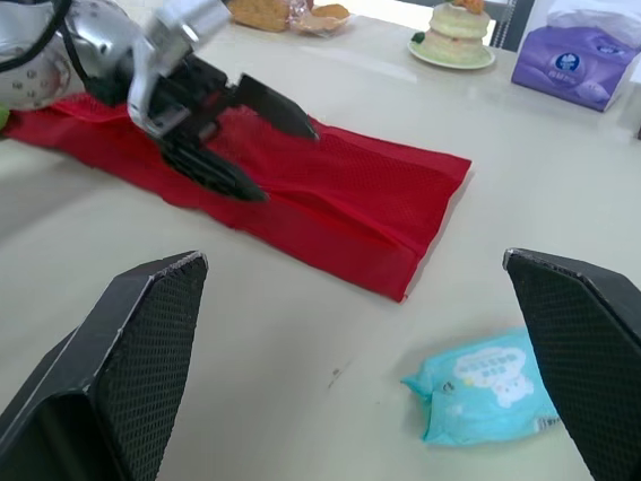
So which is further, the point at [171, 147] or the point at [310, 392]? The point at [171, 147]
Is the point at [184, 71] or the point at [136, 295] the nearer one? The point at [136, 295]
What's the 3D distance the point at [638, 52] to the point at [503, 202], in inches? 11.6 inches
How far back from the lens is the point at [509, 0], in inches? 30.1 inches
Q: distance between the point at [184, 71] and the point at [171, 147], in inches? 2.1 inches
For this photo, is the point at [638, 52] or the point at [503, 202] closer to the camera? The point at [503, 202]
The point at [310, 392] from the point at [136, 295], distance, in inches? 7.0 inches
